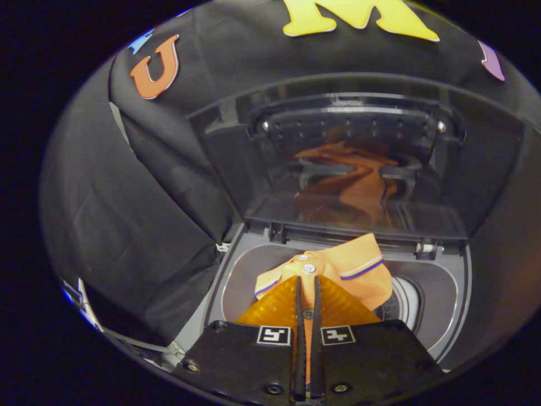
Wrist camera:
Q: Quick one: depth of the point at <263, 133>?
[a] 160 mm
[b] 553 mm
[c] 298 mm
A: a
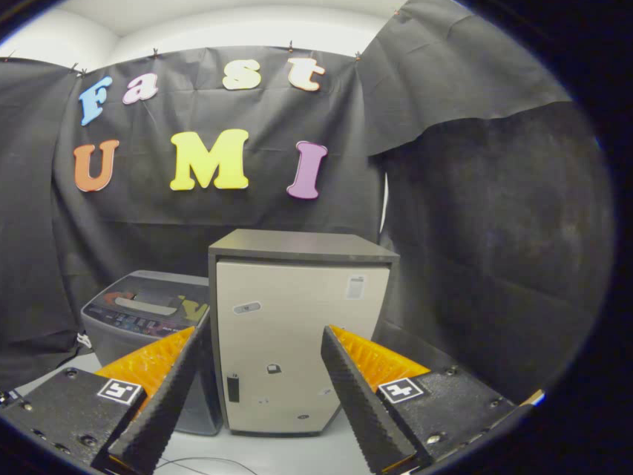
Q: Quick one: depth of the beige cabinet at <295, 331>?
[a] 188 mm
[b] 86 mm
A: a
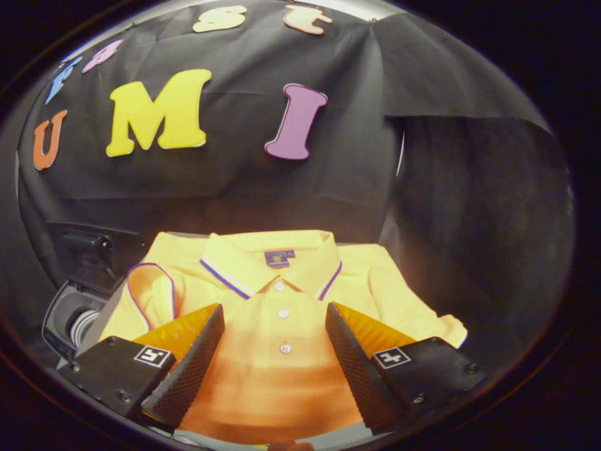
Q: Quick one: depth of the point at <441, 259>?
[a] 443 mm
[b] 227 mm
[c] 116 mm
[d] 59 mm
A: a
